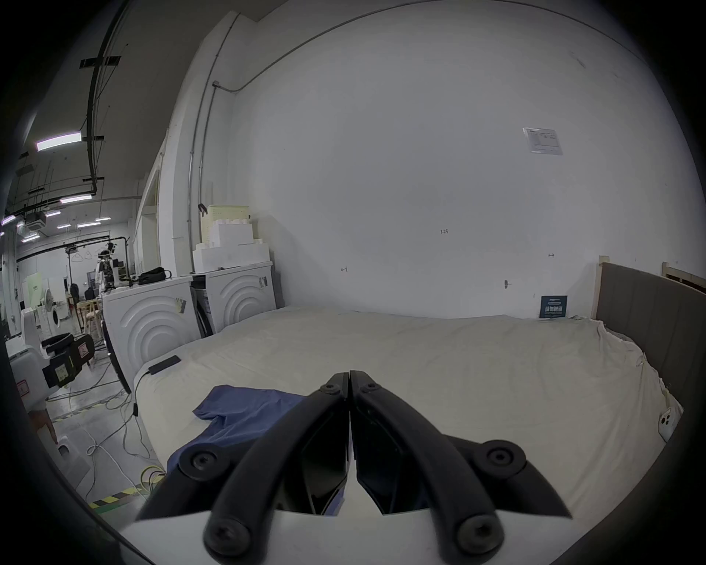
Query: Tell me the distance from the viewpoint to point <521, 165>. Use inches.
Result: 29.3
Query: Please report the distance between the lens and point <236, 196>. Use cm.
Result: 186.8
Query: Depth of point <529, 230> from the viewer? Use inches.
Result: 31.6
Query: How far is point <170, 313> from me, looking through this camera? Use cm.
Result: 84.8
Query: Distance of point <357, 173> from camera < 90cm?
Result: No
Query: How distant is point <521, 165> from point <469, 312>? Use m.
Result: 0.866
